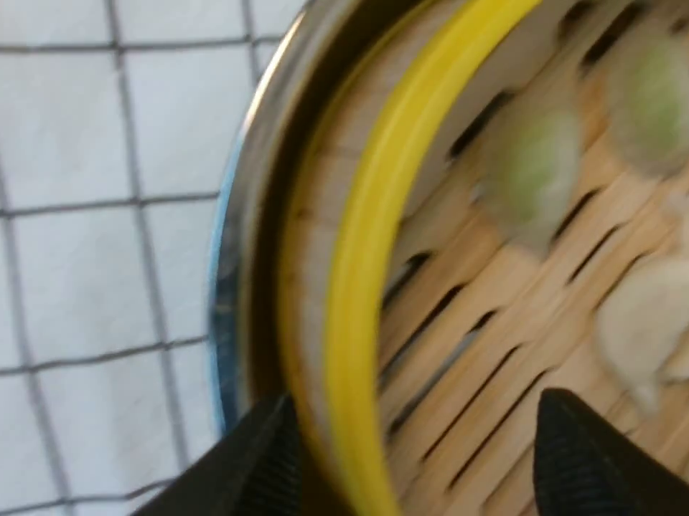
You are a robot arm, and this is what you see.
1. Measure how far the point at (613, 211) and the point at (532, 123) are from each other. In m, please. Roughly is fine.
0.04
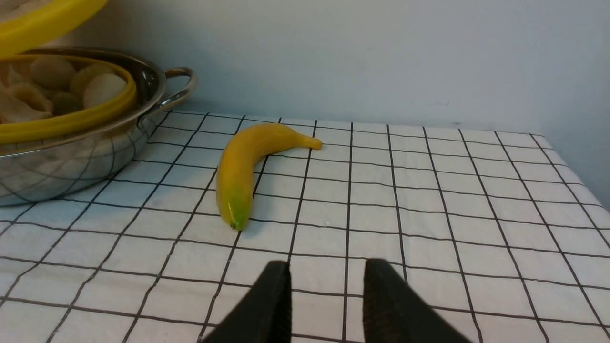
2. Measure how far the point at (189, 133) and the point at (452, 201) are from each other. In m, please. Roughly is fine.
0.32
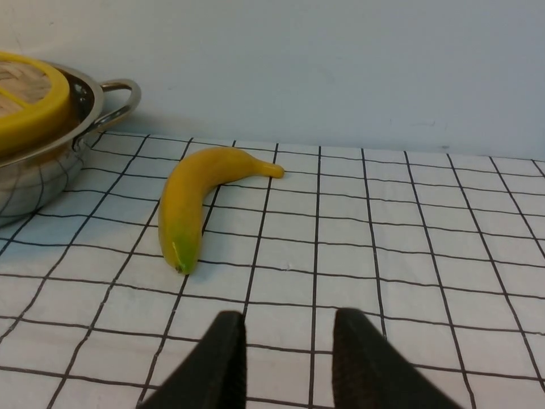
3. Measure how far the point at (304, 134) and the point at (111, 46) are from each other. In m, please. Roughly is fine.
0.23
